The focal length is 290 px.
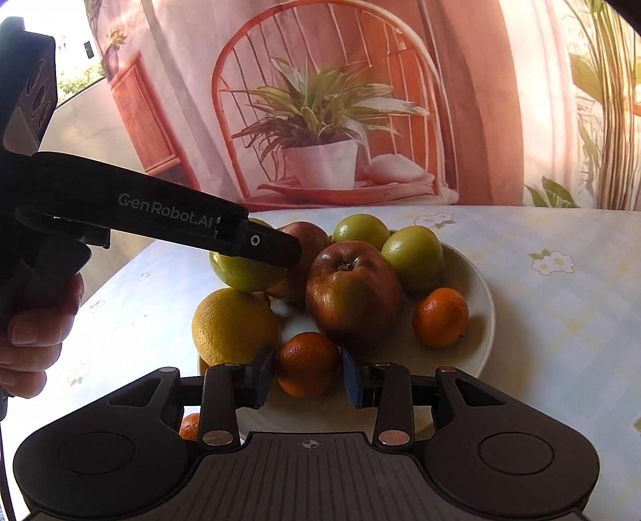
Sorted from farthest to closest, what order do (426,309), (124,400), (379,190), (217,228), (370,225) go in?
(379,190), (370,225), (426,309), (217,228), (124,400)

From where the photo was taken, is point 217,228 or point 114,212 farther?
point 217,228

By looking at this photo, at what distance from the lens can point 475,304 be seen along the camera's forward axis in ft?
0.527

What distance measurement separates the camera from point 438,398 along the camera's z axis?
7.9cm

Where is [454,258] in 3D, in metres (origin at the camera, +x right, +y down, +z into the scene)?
(0.103, -0.015, 0.190)

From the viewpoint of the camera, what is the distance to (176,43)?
399 millimetres

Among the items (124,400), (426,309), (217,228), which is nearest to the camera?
(124,400)

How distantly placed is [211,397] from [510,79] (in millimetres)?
456

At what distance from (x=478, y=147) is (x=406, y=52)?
0.548ft

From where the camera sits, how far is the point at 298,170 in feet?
1.669

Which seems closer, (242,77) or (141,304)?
(141,304)

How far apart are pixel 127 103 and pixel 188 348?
0.665 metres

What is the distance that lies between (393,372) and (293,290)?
131 millimetres

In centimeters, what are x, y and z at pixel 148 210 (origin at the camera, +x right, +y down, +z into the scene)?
(-4.9, -2.2, 8.2)

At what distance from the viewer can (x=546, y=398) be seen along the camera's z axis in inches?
4.48

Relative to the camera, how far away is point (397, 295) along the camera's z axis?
0.167 m

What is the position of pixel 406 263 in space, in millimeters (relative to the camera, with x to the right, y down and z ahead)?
(64, -11, 187)

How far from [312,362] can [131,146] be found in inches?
38.75

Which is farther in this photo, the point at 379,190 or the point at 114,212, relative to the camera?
the point at 379,190

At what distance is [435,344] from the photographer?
0.515 ft

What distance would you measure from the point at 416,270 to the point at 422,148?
0.287 metres

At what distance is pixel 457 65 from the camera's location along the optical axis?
0.918ft

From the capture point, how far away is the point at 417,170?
407mm
